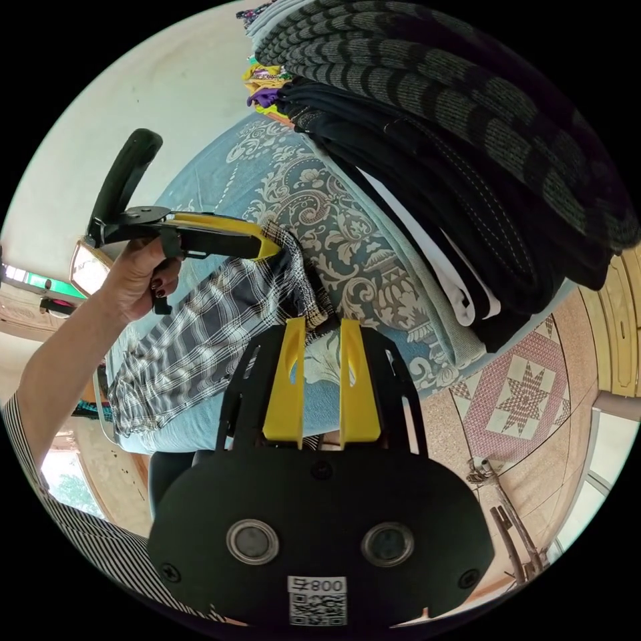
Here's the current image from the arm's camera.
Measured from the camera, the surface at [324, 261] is 9.2 inches away.
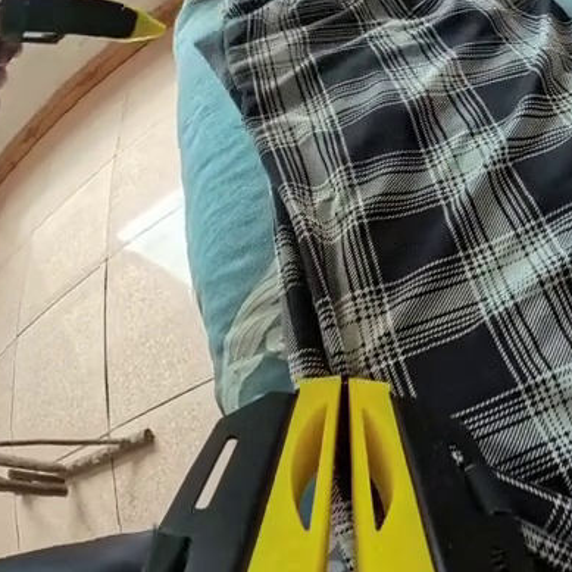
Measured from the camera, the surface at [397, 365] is 6.8 inches away.
